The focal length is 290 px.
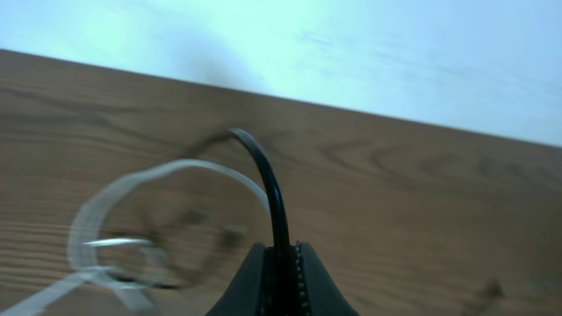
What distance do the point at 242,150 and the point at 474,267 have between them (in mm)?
440

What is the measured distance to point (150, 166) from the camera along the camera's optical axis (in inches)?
17.13

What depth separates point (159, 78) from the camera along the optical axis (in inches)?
19.96

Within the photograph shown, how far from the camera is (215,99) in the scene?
20.23 inches

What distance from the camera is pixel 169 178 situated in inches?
17.06

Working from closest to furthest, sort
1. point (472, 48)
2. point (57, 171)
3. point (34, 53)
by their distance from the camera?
point (57, 171)
point (472, 48)
point (34, 53)

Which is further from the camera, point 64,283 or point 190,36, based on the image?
point 190,36

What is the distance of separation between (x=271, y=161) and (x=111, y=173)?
243mm

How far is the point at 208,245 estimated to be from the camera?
40.3 cm

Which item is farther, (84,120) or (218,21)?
(84,120)

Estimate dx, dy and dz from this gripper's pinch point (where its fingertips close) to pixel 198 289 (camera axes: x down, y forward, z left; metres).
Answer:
(0.140, 0.281, 0.112)

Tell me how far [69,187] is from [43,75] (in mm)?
209

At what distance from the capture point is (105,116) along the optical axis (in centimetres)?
45.4

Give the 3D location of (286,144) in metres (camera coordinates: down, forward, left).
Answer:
(-0.025, 0.505, -0.006)

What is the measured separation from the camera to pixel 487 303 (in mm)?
457

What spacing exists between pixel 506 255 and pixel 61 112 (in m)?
0.787

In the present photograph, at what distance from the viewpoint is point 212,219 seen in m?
0.421

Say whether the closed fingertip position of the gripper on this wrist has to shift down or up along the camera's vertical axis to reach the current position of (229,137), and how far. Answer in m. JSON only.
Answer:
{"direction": "up", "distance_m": 0.070}

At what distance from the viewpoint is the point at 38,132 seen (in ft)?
1.377

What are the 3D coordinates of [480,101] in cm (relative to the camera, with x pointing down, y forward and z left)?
(-10.9, 54.2, -37.9)

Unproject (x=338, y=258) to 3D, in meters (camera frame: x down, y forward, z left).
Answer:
(0.153, 0.436, -0.085)

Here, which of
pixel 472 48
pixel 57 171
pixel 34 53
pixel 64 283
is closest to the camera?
pixel 64 283

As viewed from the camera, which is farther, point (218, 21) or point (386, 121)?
point (386, 121)

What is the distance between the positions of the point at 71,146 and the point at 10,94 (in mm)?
133

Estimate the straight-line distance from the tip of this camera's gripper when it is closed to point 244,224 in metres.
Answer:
0.343

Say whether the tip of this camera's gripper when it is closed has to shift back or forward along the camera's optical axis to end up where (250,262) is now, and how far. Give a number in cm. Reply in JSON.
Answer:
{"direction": "back", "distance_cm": 1.9}

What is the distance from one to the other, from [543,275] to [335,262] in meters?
0.393
